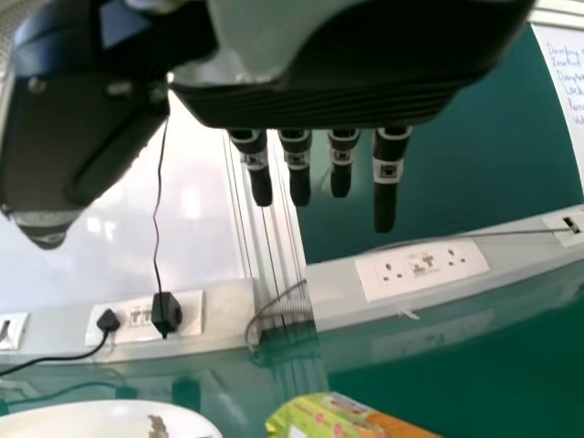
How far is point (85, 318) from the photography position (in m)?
0.552

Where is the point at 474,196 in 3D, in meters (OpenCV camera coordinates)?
(0.332, -0.046, 0.653)

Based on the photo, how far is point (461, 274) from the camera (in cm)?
55.1

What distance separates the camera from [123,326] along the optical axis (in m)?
0.524

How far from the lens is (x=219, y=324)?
0.528 m

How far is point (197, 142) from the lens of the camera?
642 millimetres

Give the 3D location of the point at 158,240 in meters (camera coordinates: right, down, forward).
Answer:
(-0.293, 0.041, 0.620)

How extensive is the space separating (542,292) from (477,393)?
272 mm

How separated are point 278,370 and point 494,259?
421mm

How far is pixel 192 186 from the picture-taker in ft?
2.083

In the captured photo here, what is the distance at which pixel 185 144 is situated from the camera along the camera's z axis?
640 millimetres

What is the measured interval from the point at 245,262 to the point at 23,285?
0.516m

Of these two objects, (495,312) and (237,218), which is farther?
(237,218)

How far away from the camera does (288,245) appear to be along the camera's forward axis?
0.634m

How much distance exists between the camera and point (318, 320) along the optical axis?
52.5cm

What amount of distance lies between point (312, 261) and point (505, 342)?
36.0 centimetres

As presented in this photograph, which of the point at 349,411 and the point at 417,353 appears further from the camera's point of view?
the point at 417,353

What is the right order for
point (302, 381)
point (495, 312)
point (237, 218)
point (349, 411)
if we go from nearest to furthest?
point (349, 411) < point (302, 381) < point (495, 312) < point (237, 218)

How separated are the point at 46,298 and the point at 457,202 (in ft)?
2.875

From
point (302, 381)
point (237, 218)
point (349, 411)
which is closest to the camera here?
point (349, 411)

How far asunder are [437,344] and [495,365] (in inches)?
3.42

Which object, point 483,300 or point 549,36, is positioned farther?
point 549,36

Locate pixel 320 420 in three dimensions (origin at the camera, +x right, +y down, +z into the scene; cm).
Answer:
(0.5, 10.4, 16.0)
